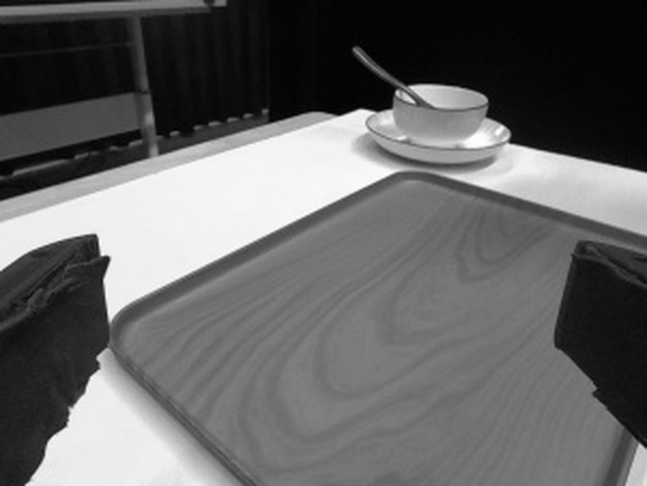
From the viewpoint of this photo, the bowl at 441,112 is 21.5 inches away.
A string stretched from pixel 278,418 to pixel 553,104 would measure 33.2 inches.
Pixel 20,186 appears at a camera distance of 75.7 inches.
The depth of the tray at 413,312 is 12.7 inches.
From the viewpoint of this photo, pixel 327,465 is 8.7 inches away.
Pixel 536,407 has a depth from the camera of 10.2 inches.
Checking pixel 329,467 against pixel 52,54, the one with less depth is pixel 329,467.
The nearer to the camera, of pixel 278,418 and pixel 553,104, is pixel 278,418.
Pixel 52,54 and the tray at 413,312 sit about 81.5 inches from each other.
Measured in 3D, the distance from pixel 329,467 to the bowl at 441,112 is 17.1 inches.
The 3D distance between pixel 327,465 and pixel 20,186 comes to 86.0 inches.
